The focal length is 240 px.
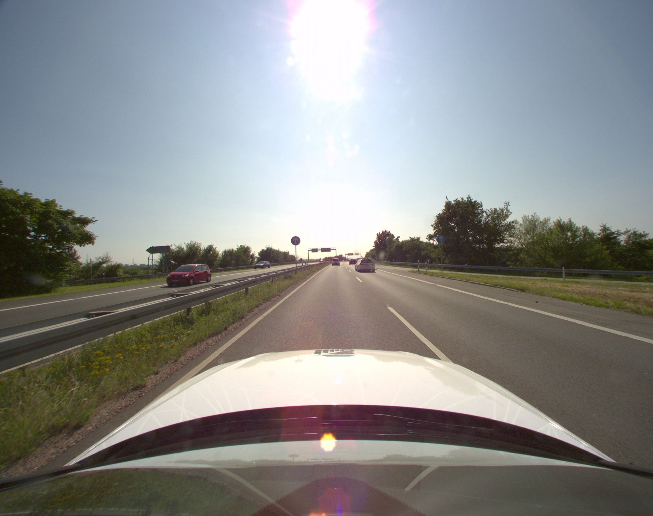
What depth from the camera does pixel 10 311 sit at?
9.05 metres

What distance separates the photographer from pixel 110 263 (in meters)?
32.2

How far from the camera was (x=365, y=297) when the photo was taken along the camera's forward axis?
926 centimetres

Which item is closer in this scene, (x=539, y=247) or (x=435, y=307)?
(x=435, y=307)

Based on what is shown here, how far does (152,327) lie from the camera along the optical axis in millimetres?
5516

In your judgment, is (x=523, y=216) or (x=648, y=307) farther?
(x=523, y=216)

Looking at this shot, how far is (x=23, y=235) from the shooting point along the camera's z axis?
612 inches

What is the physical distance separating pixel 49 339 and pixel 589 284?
21618 millimetres

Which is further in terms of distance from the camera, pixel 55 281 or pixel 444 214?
pixel 444 214

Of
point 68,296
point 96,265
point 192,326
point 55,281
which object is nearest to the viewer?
point 192,326

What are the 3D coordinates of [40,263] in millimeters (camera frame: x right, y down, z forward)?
(-17915, 405, 15060)

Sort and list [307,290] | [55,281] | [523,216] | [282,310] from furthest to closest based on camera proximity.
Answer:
[523,216] → [55,281] → [307,290] → [282,310]

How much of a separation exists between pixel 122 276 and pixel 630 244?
62586 millimetres

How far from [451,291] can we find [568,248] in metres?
22.7

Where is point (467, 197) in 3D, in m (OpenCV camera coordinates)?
(18.06, -7.64, 32.23)

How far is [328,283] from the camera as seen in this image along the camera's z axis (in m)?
14.8

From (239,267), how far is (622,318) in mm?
49052

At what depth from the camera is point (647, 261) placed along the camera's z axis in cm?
2609

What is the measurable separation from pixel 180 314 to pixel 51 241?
19.2 meters

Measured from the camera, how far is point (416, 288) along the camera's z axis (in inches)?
453

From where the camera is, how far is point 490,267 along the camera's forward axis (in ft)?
88.1

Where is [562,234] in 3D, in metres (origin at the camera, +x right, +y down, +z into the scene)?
(22.71, -2.17, 23.93)

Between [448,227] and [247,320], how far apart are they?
33.3 m
